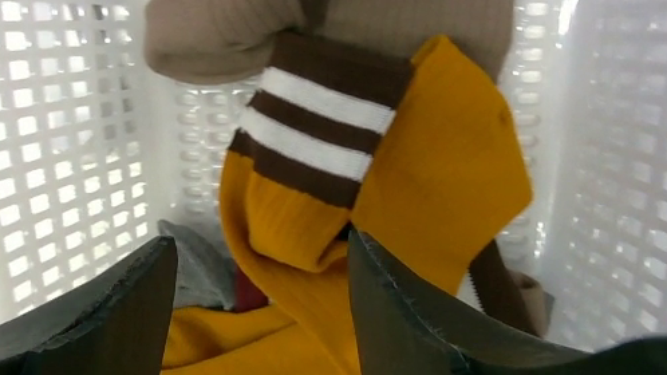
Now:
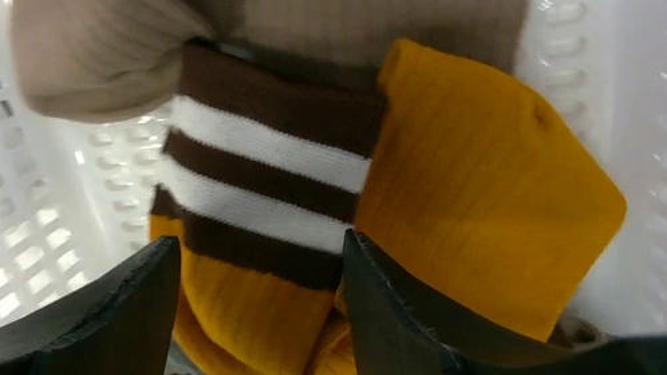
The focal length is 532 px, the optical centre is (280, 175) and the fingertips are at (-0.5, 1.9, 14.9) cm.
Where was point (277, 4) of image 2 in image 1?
[350, 14]
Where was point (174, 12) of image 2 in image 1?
[292, 2]
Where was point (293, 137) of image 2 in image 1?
[342, 93]
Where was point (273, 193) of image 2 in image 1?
[320, 134]
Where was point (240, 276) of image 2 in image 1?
[286, 194]
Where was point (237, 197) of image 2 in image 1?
[295, 137]
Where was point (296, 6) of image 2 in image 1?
[363, 16]
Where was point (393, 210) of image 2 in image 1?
[400, 155]
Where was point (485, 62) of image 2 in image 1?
[480, 66]
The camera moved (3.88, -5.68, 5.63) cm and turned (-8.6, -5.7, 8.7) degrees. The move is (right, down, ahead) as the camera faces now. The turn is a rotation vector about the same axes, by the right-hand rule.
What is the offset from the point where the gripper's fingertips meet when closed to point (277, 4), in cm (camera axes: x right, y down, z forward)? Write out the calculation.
Same point in image 1: (350, 14)
Lens distortion: small
Corrected for the turn = (350, 14) rotated by (8.6, 5.7, -8.7) degrees = (377, -95)
Disparity in x = 377 - 277 = 100 px
Pixels from centre = 377 - 280 = 97 px
Depth = (focal length · move right - pixels from centre · move ahead) / disparity = (532 · 3.88 - 97 · 5.63) / 100 = (2064.16 - 546.11) / 100 = 1518.05 / 100 = 15.2 cm
Right of the camera = (x - centre x) · depth / focal length = (277 - 280) · 15.2 / 532 = -0.1 cm
Down from the camera = (y - centre y) · depth / focal length = (4 - 175) · 15.2 / 532 = -4.9 cm
Offset = (right, down, depth) - fingertips = (-0.1, -4.9, 15.2) - (-0.5, 1.9, 14.9) = (0.4, -6.8, 0.3) cm
Is that point where the fingertips would close? no
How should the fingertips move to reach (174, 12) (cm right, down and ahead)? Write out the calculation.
Same point in image 1: (292, 2)
Lens distortion: small
Corrected for the turn = (292, 2) rotated by (8.6, 5.7, -8.7) degrees = (313, -96)
Disparity in x = 313 - 174 = 139 px
Pixels from centre = 313 - 280 = 33 px
Depth = (focal length · move right - pixels from centre · move ahead) / disparity = (532 · 3.88 - 33 · 5.63) / 139 = (2064.16 - 185.79) / 139 = 1878.37 / 139 = 13.5 cm
Right of the camera = (x - centre x) · depth / focal length = (174 - 280) · 13.5 / 532 = -2.7 cm
Down from the camera = (y - centre y) · depth / focal length = (12 - 175) · 13.5 / 532 = -4.1 cm
Offset = (right, down, depth) - fingertips = (-2.7, -4.1, 13.5) - (-0.5, 1.9, 14.9) = (-2.2, -6.0, -1.4) cm
Is that point where the fingertips would close? no
